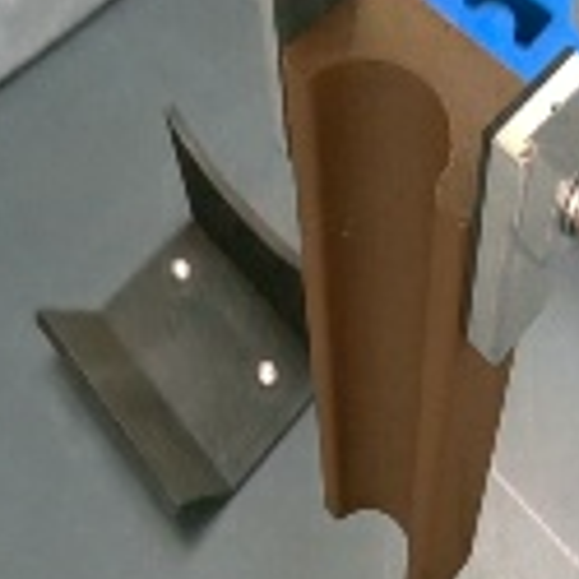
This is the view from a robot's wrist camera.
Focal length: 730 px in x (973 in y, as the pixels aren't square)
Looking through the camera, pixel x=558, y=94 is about 10.2 centimetres away.
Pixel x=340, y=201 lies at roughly 16.3 centimetres from the camera.
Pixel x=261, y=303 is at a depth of 41.8 centimetres.
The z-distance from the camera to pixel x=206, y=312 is 41.8 centimetres.
